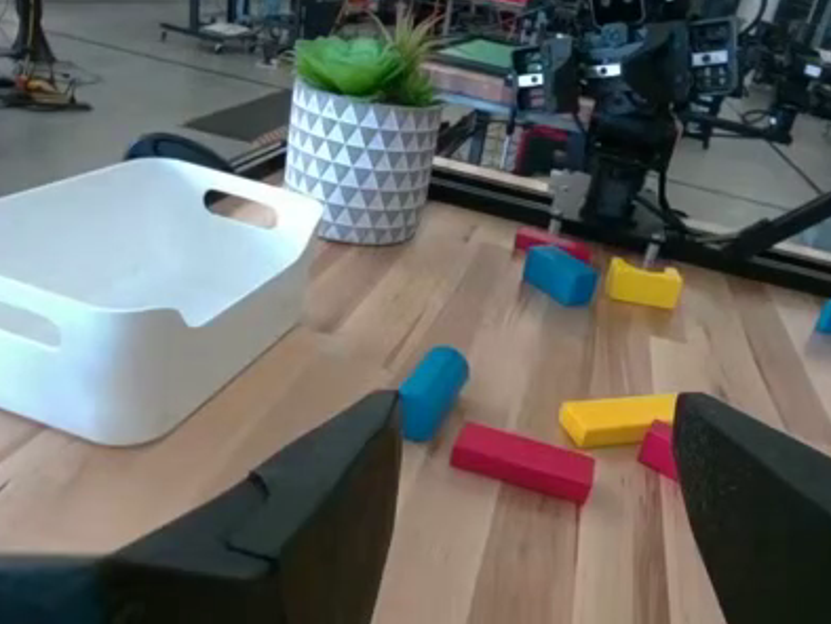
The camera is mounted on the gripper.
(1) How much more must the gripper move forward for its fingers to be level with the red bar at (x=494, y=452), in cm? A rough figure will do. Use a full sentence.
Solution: The red bar at (x=494, y=452) lies ahead of the gripper tips, along the gripper axis, by 22cm.
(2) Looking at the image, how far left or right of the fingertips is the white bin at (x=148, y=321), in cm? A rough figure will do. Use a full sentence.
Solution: The arm's lateral step to align the jaws with the white bin at (x=148, y=321) is 16cm left.
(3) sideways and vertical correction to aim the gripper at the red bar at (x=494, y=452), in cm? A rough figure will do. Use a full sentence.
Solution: Before approaching the red bar at (x=494, y=452), the arm must first move 1cm left and 14cm down.
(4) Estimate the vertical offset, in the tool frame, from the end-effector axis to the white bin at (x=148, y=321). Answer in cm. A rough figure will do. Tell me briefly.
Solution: The gripper should go 5cm down.
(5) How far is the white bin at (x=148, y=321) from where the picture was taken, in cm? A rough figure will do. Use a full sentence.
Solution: The white bin at (x=148, y=321) has a depth from the camera of 30cm.
